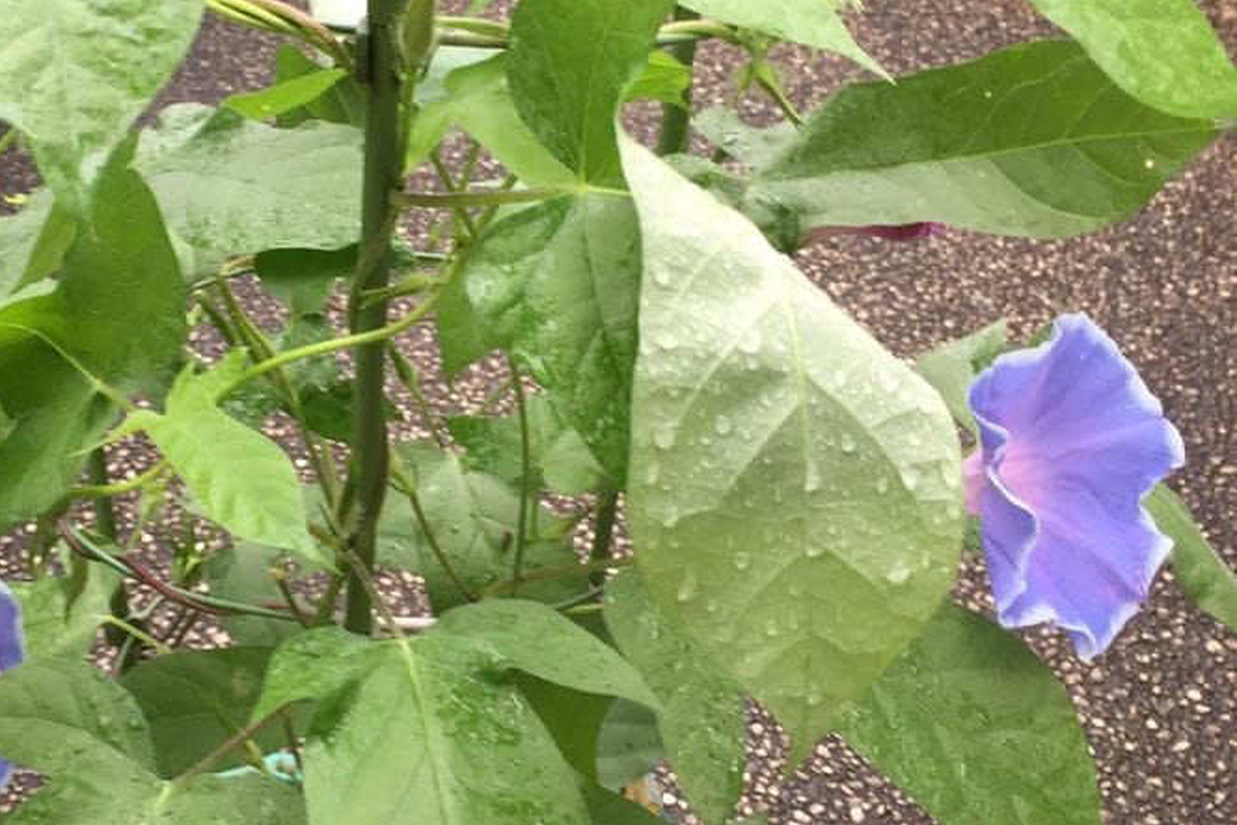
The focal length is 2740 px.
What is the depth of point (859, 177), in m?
0.81
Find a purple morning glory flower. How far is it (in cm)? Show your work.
Pixel: (1068, 485)
Opposite edges: (1062, 319), (1081, 654)
Apparent size = √((1081 - 1062)² + (654 - 319)²) = 336 px
Real size ≈ 10.2 cm
Depth = focal length · real size / apparent size = 2740 · 10.2 / 336 = 83.2 cm
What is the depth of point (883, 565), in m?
0.62
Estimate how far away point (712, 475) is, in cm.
62.0
